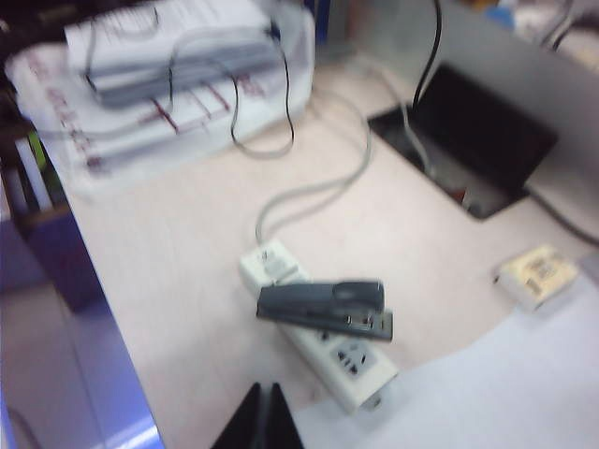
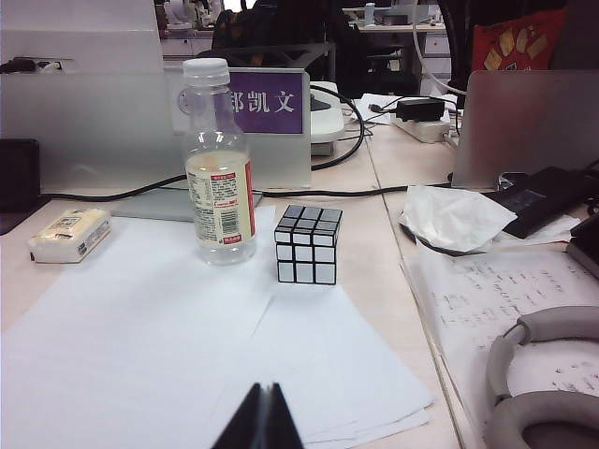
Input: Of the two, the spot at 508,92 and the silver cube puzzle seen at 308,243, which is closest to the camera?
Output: silver cube puzzle seen at 308,243
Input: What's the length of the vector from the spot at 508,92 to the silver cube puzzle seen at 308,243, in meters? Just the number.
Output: 0.36
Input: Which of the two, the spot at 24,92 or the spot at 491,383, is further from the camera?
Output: spot at 24,92
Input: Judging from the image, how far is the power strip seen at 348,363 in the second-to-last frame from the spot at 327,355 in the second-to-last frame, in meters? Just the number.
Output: 0.02
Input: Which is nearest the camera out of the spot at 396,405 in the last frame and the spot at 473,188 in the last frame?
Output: spot at 396,405 in the last frame
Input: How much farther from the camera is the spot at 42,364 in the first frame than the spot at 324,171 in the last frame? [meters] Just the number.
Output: 0.48
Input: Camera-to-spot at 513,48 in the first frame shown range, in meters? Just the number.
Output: 0.60
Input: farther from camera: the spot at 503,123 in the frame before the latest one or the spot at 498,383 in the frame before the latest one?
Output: spot at 503,123 in the frame before the latest one
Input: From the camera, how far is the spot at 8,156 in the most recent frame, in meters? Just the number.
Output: 0.60
